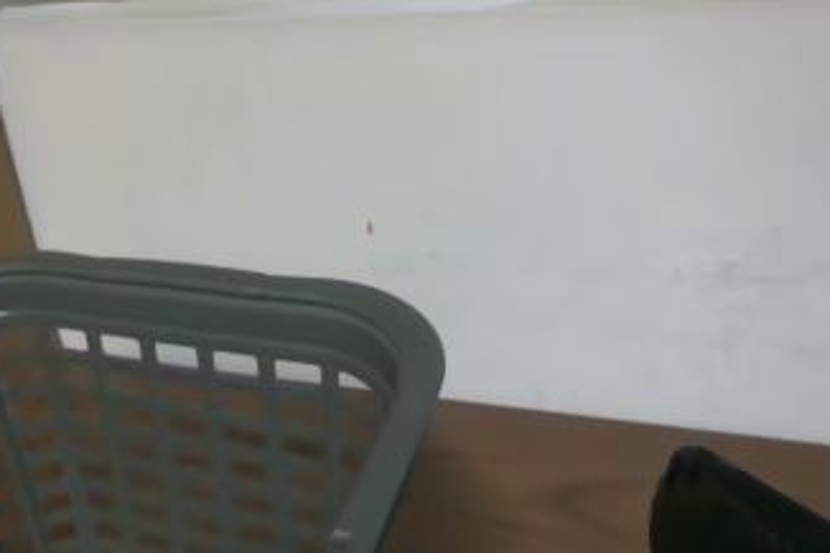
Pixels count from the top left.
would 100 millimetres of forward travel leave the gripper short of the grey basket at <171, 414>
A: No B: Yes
B: Yes
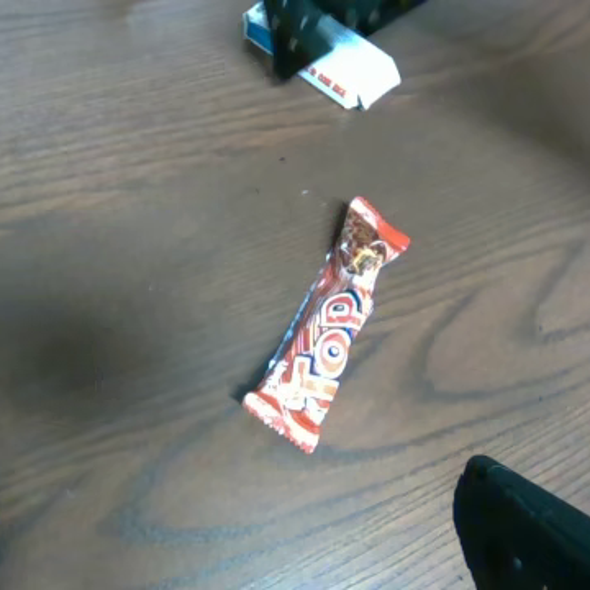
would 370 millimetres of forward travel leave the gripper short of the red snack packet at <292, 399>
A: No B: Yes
A: No
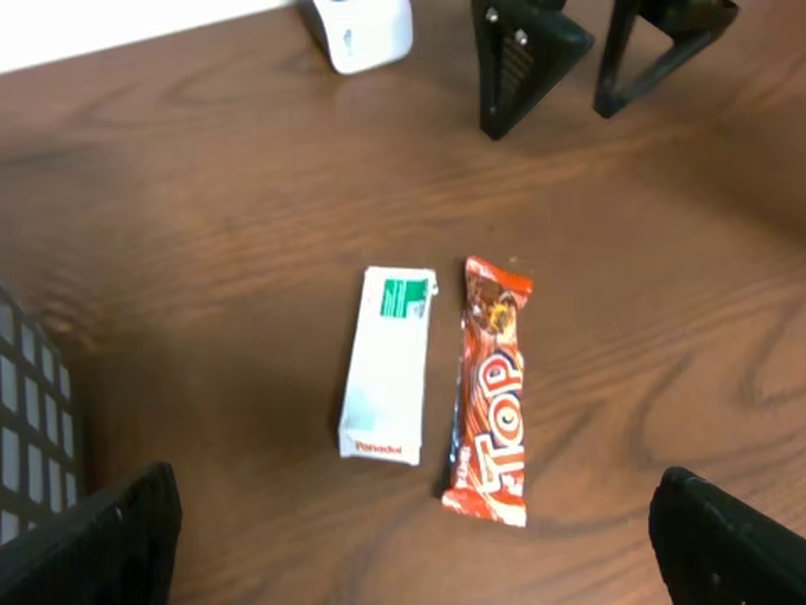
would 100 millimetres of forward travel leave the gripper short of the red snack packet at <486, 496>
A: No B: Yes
B: Yes
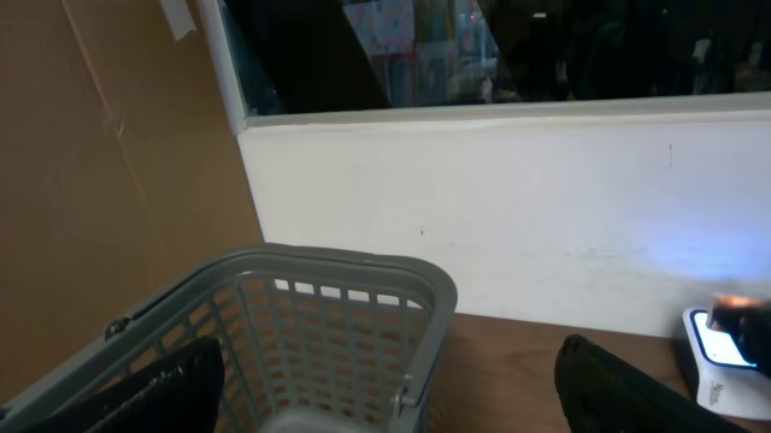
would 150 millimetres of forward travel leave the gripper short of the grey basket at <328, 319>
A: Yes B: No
A: Yes
